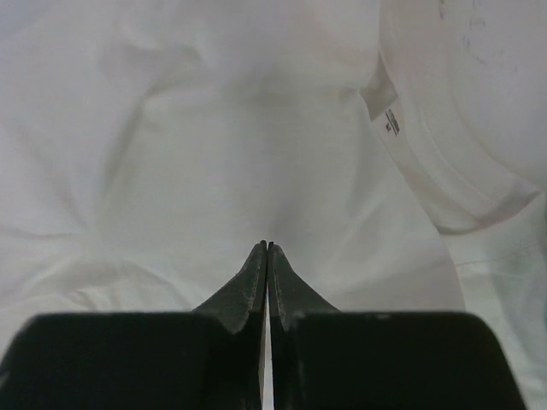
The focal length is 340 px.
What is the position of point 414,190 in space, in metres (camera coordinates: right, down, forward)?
(0.069, -0.007, 0.160)

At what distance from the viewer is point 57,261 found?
18.2 centimetres

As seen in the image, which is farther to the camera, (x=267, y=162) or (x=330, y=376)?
(x=267, y=162)

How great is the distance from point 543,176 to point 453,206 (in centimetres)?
4.2

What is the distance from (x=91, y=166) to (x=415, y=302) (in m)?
0.181

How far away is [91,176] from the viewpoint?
0.171 metres

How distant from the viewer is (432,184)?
0.159 metres

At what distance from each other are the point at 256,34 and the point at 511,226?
5.96 inches

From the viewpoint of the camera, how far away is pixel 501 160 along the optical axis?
6.06 inches

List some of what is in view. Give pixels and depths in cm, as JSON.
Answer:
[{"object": "collar", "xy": [444, 171], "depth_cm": 15.7}]

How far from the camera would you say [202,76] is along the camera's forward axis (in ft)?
0.515

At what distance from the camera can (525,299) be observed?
16.6 centimetres

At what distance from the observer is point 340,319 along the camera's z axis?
1.31 inches

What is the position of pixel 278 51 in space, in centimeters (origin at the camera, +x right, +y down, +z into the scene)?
(0.3, -7.1, 15.2)

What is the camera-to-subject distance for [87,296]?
185 mm

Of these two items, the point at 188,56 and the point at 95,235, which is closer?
the point at 188,56

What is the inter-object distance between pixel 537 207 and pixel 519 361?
8.2 cm
